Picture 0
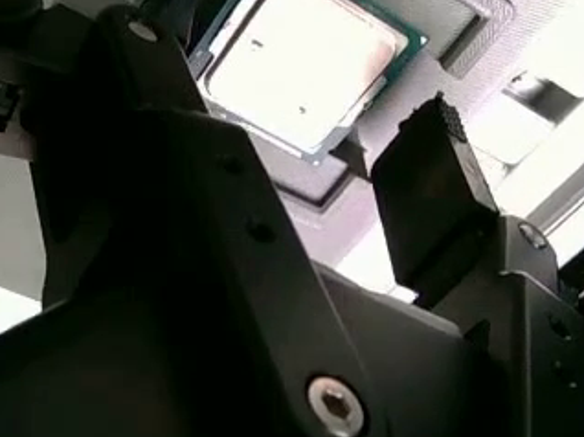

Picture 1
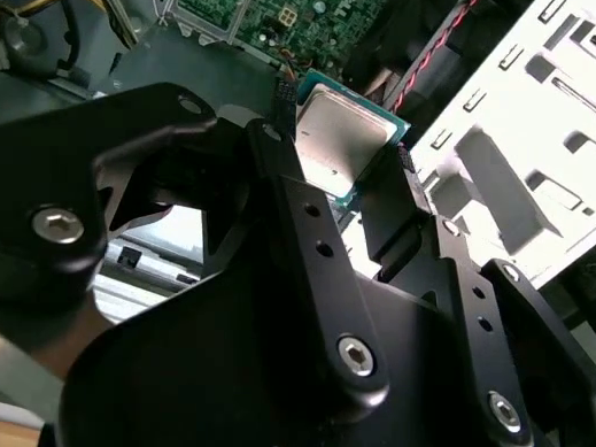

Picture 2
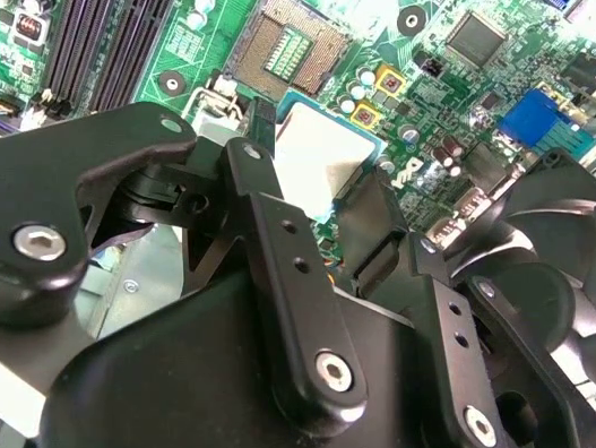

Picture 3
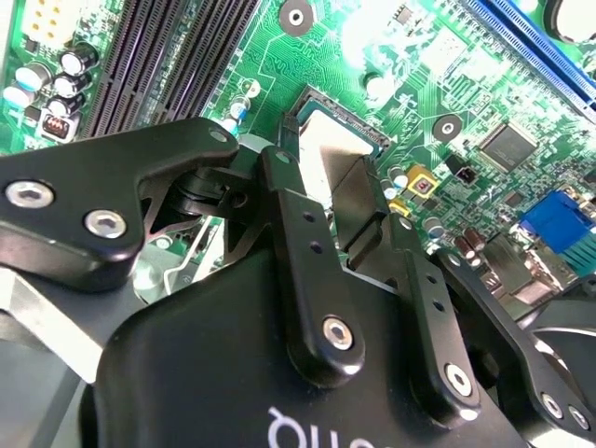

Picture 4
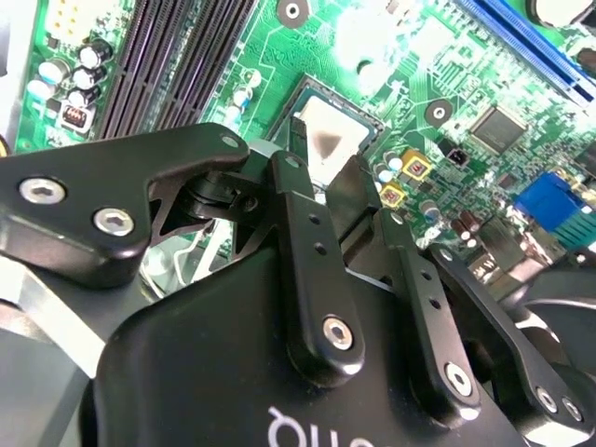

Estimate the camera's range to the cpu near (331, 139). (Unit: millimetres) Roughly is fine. 161
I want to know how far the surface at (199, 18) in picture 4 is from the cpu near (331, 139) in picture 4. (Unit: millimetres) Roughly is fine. 69
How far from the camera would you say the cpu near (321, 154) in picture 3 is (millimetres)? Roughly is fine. 152
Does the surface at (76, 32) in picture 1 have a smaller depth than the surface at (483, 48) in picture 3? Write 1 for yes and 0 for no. 0
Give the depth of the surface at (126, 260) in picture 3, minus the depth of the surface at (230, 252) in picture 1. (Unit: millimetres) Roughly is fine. -39
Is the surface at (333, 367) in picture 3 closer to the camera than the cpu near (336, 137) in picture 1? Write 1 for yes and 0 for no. 1
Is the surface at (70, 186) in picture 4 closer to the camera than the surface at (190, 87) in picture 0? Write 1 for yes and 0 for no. 1
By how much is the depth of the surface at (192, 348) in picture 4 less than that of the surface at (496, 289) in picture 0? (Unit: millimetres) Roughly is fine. 53
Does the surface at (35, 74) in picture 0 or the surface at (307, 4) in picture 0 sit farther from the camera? surface at (307, 4) in picture 0
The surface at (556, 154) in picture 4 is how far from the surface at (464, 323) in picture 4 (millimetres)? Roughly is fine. 113
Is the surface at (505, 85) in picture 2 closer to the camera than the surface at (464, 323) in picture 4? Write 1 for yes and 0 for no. 0
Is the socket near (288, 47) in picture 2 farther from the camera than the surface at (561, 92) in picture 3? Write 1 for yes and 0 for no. 1
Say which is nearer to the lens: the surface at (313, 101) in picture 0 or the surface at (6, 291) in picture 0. surface at (313, 101) in picture 0
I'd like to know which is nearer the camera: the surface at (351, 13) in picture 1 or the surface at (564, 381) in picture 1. surface at (564, 381) in picture 1
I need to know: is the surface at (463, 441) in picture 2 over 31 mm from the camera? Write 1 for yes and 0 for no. 1
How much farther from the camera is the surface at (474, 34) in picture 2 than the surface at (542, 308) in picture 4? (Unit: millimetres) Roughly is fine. 41
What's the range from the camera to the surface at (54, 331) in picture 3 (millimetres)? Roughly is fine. 65
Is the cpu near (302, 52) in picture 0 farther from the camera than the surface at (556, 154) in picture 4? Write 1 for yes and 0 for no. 0
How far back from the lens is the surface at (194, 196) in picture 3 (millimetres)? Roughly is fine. 110
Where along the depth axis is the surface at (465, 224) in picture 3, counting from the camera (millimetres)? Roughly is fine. 184
